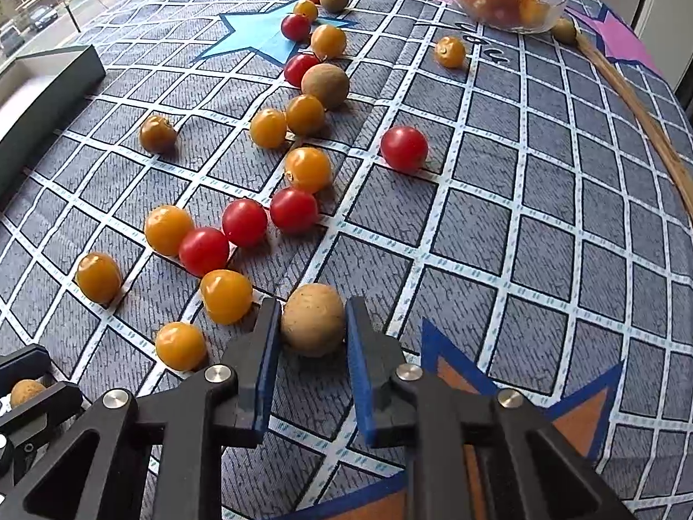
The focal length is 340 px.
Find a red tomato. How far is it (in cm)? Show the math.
Pixel: (243, 221)
Edge pixels: (244, 198), (244, 246)
Span in the image = 246 - 198 = 48 px
Real span ~ 2.0 cm
Depth = focal length * real span / span in the image = 340 * 2.0 / 48 = 14.2 cm
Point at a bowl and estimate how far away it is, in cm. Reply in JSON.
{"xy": [492, 1], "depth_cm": 21.0}
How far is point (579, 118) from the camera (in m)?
0.173
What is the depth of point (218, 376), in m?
0.077
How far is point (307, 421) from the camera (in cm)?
10.9
